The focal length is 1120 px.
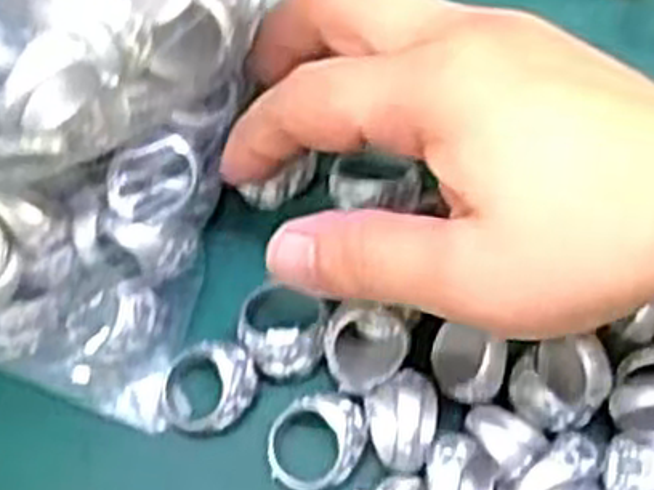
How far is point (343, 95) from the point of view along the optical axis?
9.87 inches

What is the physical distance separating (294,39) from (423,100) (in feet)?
0.198

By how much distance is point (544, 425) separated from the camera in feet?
0.935

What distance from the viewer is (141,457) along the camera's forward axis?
0.299 meters

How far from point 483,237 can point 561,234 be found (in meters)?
0.016

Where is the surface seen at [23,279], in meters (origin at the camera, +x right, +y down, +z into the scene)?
(-0.076, 0.008, 0.294)

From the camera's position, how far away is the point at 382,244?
249 mm

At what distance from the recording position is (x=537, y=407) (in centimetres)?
28.4

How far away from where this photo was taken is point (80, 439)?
0.989 feet

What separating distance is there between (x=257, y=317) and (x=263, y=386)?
0.84 inches

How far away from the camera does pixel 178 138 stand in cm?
29.4

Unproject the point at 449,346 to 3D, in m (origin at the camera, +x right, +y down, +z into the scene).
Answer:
(0.032, 0.026, 0.294)

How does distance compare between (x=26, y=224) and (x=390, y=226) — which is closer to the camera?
(x=390, y=226)

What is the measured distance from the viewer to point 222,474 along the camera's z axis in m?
0.296

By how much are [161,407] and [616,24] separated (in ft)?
0.578

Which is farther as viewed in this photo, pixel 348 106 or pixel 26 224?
pixel 26 224

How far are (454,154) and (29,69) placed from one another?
0.089 metres

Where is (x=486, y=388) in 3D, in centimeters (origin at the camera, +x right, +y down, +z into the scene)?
(4.0, 3.5, 28.0)

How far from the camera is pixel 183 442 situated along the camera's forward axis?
299mm
